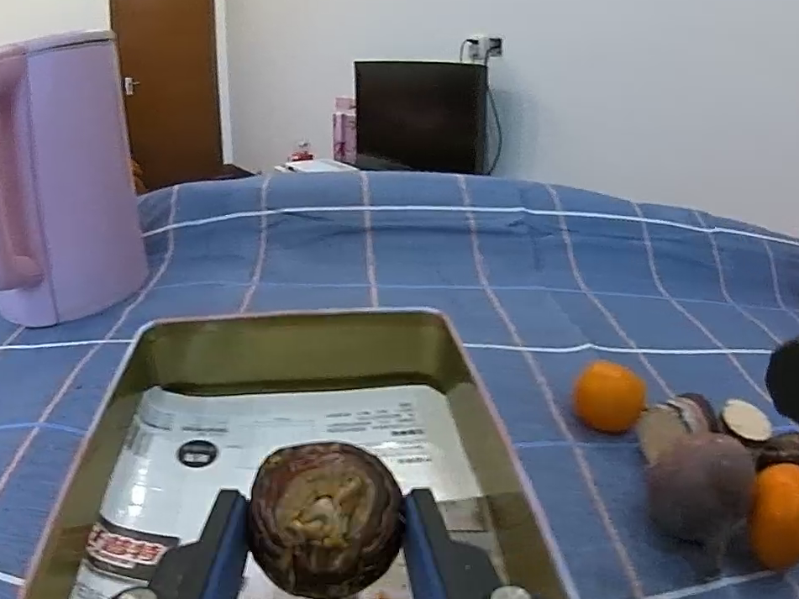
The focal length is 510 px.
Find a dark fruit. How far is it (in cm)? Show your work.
Position in the image: (327, 506)
Endpoints: (250, 522), (402, 522)
Span in the image = 402 − 250 = 152 px
True span ≈ 3.3 cm
Depth = focal length × true span / span in the image = 510 × 3.3 / 152 = 11.1 cm
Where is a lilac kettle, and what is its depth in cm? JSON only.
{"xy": [37, 134], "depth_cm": 27.9}
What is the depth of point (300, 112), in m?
2.851
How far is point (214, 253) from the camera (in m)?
0.435
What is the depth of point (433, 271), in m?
0.400
